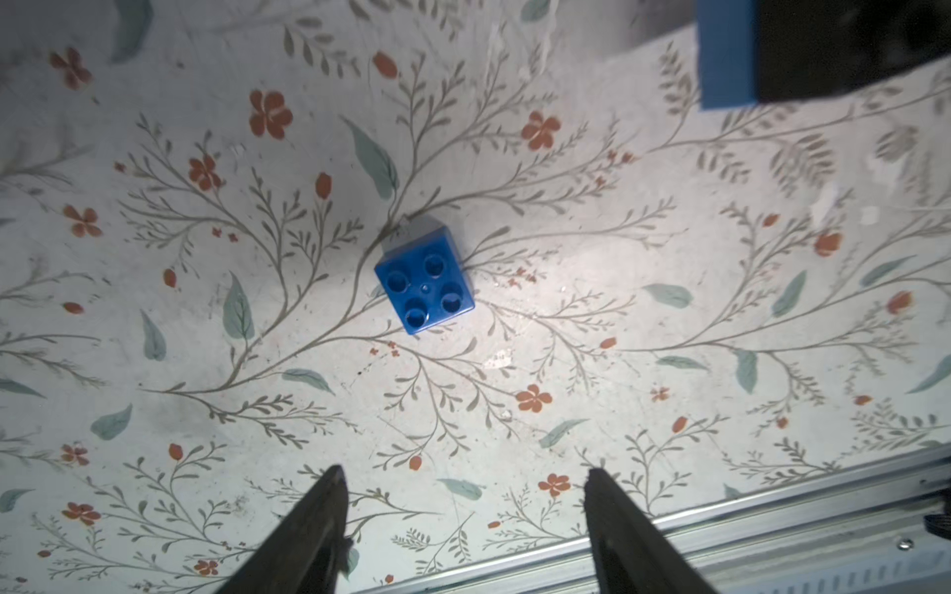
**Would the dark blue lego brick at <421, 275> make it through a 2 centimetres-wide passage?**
no

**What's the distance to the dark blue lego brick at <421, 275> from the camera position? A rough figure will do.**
That's 13 centimetres.

